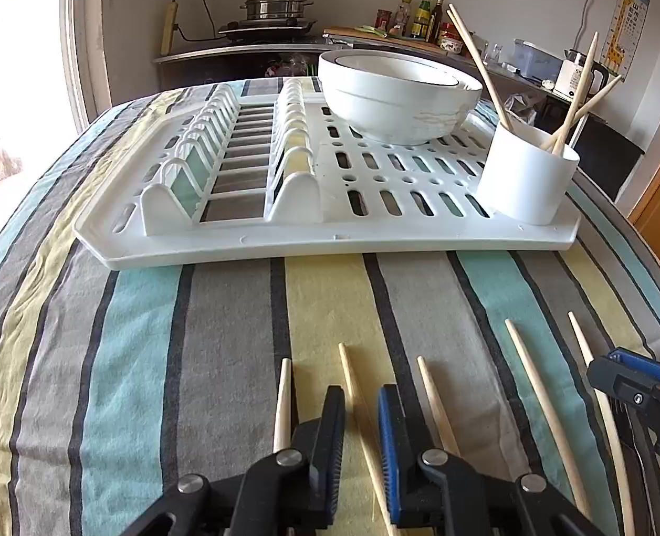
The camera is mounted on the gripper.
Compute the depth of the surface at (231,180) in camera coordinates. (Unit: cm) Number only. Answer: 22.3
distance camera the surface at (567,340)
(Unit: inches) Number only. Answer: 5.9
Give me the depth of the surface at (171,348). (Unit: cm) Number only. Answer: 13.4
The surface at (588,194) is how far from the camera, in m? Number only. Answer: 0.305
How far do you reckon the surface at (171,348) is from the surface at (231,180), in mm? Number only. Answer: 133
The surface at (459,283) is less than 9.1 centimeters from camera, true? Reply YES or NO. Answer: NO
